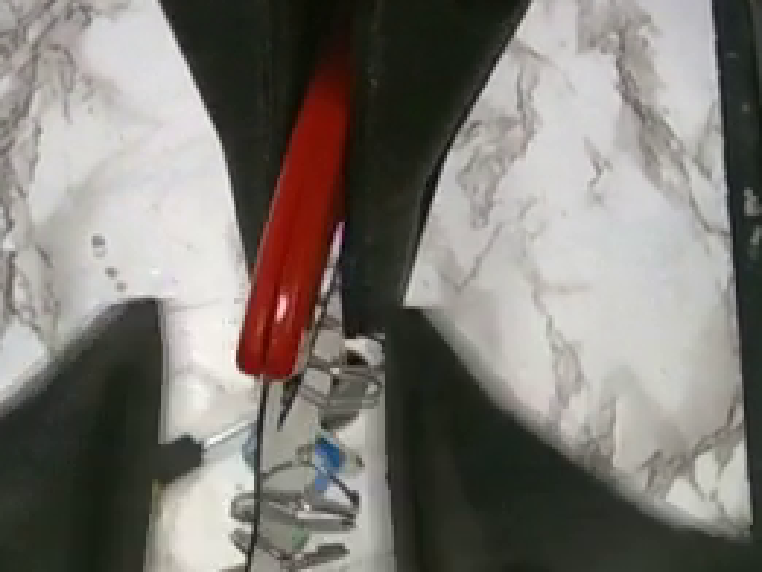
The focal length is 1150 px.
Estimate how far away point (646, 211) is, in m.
0.52
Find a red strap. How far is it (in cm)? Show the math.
Pixel: (305, 205)
Edge pixels: (263, 374), (349, 41)
Apparent size = √((349 - 263)² + (374 - 41)²) = 344 px
True size ≈ 4.4 cm
Depth = focal length × true size / apparent size = 1150 × 4.4 / 344 = 14.7 cm
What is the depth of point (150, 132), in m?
0.51
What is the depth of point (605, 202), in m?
0.52
